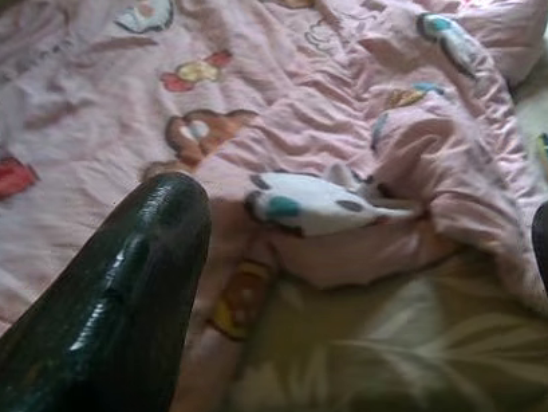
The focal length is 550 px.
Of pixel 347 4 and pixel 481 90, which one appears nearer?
pixel 481 90

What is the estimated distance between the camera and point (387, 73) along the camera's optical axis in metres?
0.736

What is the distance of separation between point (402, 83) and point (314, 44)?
21.7 centimetres

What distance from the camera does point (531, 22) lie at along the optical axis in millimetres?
738

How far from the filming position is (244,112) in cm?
74.7

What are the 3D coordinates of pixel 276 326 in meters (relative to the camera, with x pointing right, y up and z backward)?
(0.004, -0.115, -0.522)

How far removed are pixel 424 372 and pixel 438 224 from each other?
0.135 meters

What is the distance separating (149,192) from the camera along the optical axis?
0.094 meters

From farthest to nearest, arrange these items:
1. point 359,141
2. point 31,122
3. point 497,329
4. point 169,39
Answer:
point 169,39 → point 31,122 → point 359,141 → point 497,329

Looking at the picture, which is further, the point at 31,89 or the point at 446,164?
the point at 31,89

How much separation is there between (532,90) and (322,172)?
36.6cm

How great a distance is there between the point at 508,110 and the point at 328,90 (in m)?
0.235

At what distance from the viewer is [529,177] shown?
586 millimetres

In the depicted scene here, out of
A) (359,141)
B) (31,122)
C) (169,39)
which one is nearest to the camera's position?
(359,141)

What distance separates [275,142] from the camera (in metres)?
0.645

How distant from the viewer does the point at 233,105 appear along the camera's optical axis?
0.760 meters

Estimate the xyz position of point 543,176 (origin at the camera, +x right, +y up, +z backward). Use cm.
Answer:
(31.2, 3.3, -59.4)

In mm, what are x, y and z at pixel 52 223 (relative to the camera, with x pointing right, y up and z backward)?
(-241, -19, -623)

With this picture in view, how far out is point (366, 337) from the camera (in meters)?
0.502

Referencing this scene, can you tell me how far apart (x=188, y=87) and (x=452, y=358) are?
532mm

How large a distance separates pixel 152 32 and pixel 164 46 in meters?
0.044

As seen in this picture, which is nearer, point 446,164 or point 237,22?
point 446,164

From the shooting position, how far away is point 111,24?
0.900m
